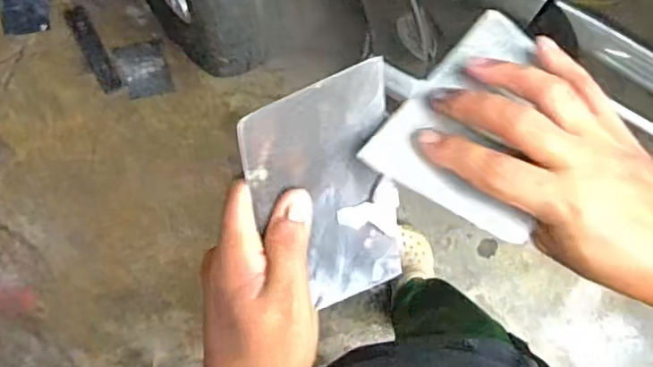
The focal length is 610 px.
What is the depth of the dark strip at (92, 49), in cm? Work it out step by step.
Endpoints: (71, 8), (114, 90)
Actual size ≈ 23.0 cm
Apparent size = √((114 - 71)² + (90 - 8)²) = 93 px
Depth = focal length × actual size / apparent size = 610 × 23.0 / 93 = 150.9 cm
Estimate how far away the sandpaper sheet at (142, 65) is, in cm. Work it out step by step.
Endpoints: (135, 43), (148, 96)
Actual size ≈ 13.7 cm
Apparent size = √((148 - 135)² + (96 - 43)²) = 55 px
Depth = focal length × actual size / apparent size = 610 × 13.7 / 55 = 151.9 cm
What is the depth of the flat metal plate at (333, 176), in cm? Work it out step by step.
Endpoints: (308, 85), (332, 304)
Actual size ≈ 12.8 cm
Apparent size = √((332 - 308)² + (304 - 85)²) = 220 px
Depth = focal length × actual size / apparent size = 610 × 12.8 / 220 = 35.5 cm
